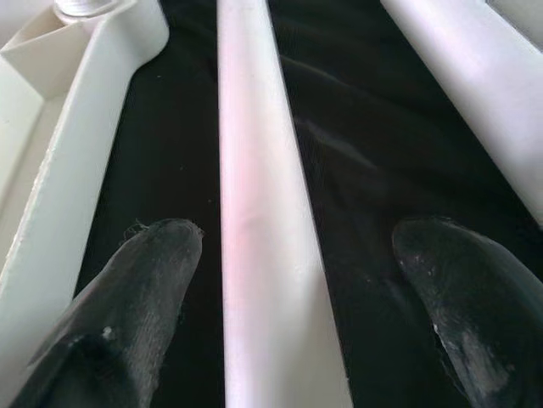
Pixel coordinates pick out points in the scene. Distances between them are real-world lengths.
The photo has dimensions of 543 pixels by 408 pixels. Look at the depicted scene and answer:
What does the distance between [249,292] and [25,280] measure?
79 mm

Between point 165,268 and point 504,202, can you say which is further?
point 504,202

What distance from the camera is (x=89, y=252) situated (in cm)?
15.1

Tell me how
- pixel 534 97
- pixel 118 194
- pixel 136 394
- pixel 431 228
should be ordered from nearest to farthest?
pixel 136 394, pixel 431 228, pixel 534 97, pixel 118 194

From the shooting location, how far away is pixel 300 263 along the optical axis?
0.101 meters

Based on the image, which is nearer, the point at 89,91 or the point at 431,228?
the point at 431,228

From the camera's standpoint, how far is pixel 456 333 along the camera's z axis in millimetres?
71

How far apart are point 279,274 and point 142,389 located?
0.045m

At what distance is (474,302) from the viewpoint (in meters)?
0.068

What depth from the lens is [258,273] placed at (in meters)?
0.099

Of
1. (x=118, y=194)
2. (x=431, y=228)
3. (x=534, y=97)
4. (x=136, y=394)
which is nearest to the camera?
(x=136, y=394)

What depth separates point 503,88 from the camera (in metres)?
0.130

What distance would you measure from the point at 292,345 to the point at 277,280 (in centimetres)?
1.8

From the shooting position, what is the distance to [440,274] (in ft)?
0.261

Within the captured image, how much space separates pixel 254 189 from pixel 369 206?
51mm

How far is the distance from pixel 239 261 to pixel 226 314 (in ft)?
0.051

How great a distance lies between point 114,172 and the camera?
17.8cm

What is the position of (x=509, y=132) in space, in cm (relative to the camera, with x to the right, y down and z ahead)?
(8.8, -2.5, 12.5)

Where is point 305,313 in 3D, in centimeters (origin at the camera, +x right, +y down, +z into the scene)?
(0.9, 3.0, 9.2)

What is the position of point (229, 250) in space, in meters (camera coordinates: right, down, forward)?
(-0.013, 0.016, 0.107)

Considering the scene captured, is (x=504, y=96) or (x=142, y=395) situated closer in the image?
(x=142, y=395)

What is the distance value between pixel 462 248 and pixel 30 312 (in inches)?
5.15

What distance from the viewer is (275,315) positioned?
91 millimetres
